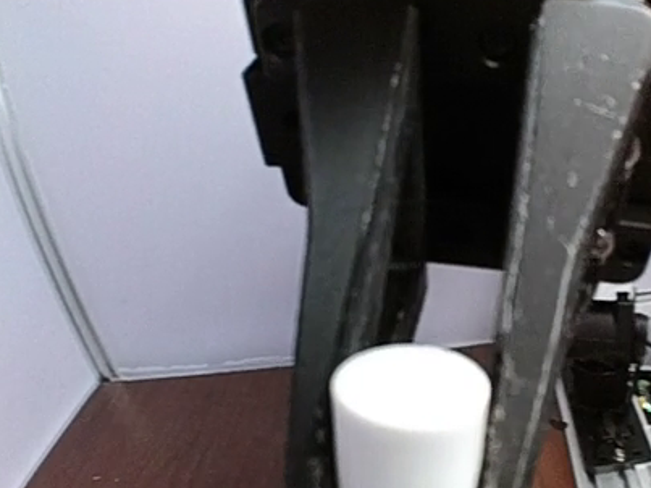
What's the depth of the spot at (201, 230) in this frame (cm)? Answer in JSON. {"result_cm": 76.6}
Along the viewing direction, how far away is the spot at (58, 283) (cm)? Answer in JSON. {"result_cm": 83.8}
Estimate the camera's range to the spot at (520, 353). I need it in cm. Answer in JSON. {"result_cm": 5.4}
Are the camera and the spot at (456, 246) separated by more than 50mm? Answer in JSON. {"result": true}
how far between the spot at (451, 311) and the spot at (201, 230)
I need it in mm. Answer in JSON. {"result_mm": 370}
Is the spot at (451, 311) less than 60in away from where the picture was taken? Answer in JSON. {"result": true}
